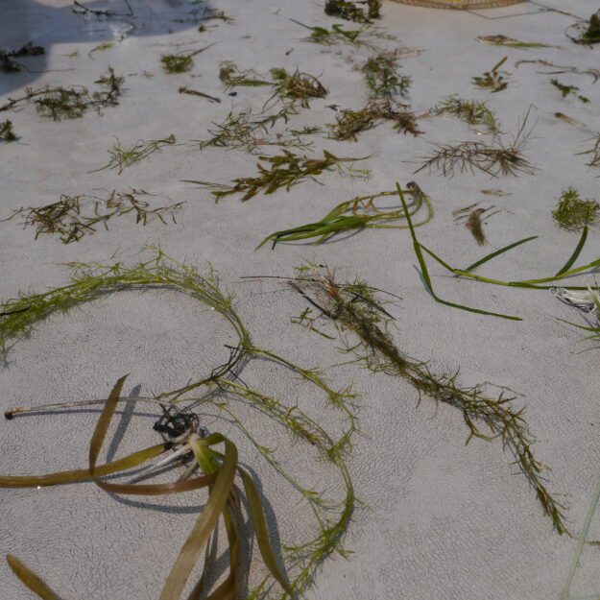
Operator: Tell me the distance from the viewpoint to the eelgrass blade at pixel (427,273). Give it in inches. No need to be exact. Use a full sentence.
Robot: The camera is separated from the eelgrass blade at pixel (427,273) by 25 inches.
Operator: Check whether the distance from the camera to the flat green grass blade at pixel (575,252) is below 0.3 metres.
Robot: no
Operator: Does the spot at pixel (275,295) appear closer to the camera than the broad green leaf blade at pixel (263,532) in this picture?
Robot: no
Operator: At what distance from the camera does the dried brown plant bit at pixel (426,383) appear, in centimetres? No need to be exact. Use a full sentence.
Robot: The range from the camera to the dried brown plant bit at pixel (426,383) is 57 centimetres.
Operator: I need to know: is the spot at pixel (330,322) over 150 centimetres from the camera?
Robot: no
